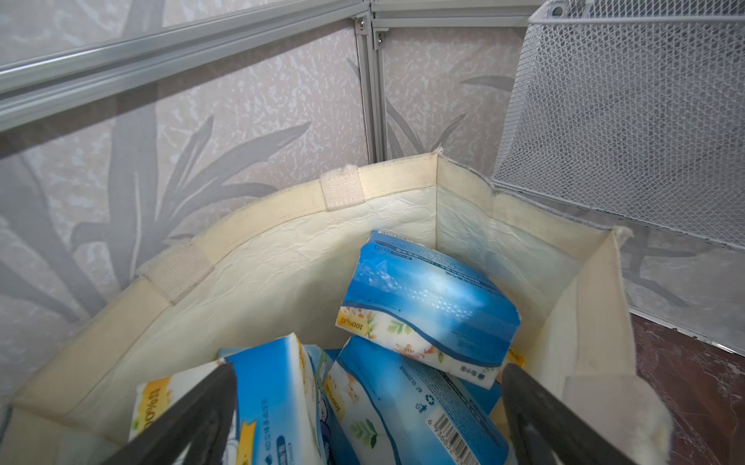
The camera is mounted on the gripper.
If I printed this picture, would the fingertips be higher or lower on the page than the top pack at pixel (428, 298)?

lower

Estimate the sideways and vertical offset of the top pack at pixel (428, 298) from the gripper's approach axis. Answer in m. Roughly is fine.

0.04 meters to the right, then 0.05 meters down

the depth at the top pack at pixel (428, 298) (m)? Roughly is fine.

0.20 meters

